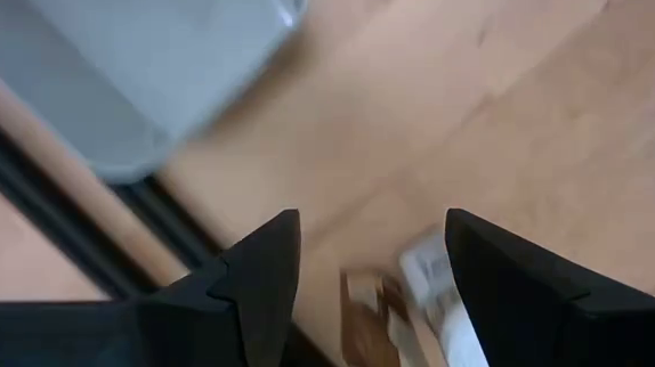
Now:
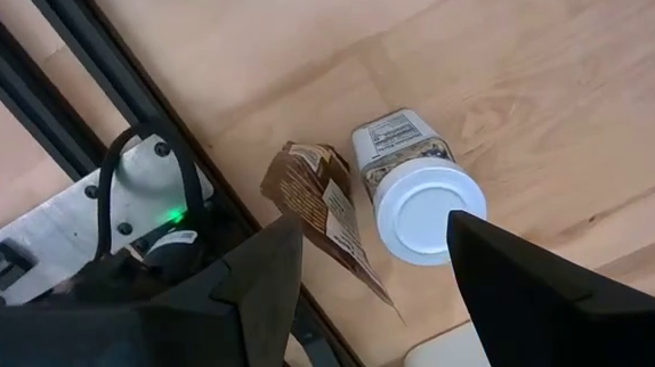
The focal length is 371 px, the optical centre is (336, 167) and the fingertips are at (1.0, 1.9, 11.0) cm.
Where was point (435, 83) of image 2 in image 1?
[464, 197]
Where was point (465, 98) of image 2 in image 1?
[493, 207]
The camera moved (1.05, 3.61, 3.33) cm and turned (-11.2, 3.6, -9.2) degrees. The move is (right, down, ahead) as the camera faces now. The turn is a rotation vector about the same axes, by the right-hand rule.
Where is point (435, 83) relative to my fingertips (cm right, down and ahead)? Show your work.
Match in image 1: (464, 197)
Lens distortion: small
Corrected for the turn = (464, 197) rotated by (11.2, -3.6, 9.2) degrees = (438, 143)
Disparity in y = 143 − 83 = 60 px
Pixels from centre = 143 − 167 = -24 px
Depth = (focal length × move down − pixels from centre × move ahead) ÷ disparity = (371 × 3.61 − (-24) × 3.33) ÷ 60 = (1339.31 − (-79.92)) ÷ 60 = 1419.23 ÷ 60 = 23.7 cm
Right of the camera = (x − centre x) × depth ÷ focal length = (435 − 336) × 23.7 ÷ 371 = 6.3 cm
Down from the camera = (y − centre y) × depth ÷ focal length = (83 − 167) × 23.7 ÷ 371 = -5.4 cm
From the fingertips = (right, down, depth) − fingertips = (6.3, -5.4, 23.7) − (1.0, 1.9, 11.0) = (5.3, -7.3, 12.7) cm
Between the fingers? no
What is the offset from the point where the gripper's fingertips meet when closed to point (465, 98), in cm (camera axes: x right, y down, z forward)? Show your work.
Match in image 1: (493, 207)
Lens distortion: small
Corrected for the turn = (493, 207) rotated by (11.2, -3.6, 9.2) degrees = (463, 156)
Disparity in y = 156 − 98 = 58 px
Pixels from centre = 156 − 167 = -11 px
Depth = (focal length × move down − pixels from centre × move ahead) ÷ disparity = (371 × 3.61 − (-11) × 3.33) ÷ 58 = (1339.31 − (-36.63)) ÷ 58 = 1375.94 ÷ 58 = 23.7 cm
Right of the camera = (x − centre x) × depth ÷ focal length = (465 − 336) × 23.7 ÷ 371 = 8.2 cm
Down from the camera = (y − centre y) × depth ÷ focal length = (98 − 167) × 23.7 ÷ 371 = -4.4 cm
From the fingertips = (right, down, depth) − fingertips = (8.2, -4.4, 23.7) − (1.0, 1.9, 11.0) = (7.2, -6.3, 12.7) cm
Between the fingers? no
